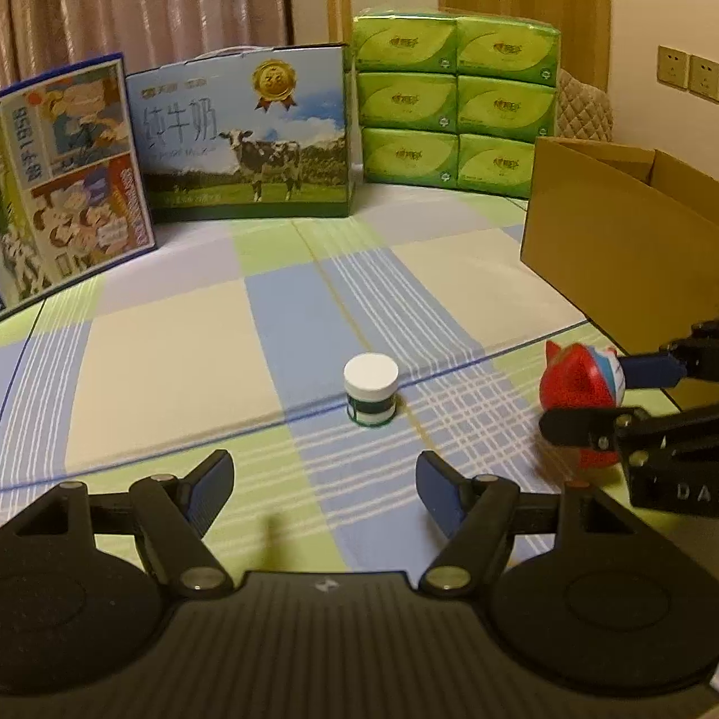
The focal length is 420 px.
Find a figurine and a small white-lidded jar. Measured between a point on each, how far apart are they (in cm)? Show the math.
Figurine: at (575, 387), depth ≈ 16.6 cm
Small white-lidded jar: at (369, 393), depth ≈ 22.7 cm
Difference in the image plane ≈ 8.9 cm
Depth difference = 22.7 - 16.6 = 6.1 cm
Distance = sqrt(difference in the image plane^2 + depth difference^2) = sqrt(8.9^2 + 6.1^2) = 10.8 cm
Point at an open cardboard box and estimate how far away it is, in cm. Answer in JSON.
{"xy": [617, 236], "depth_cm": 24.8}
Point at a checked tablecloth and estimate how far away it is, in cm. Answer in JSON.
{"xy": [180, 359], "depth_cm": 29.3}
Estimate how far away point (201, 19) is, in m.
0.93
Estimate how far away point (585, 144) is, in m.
0.31
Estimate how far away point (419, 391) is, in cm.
26.1
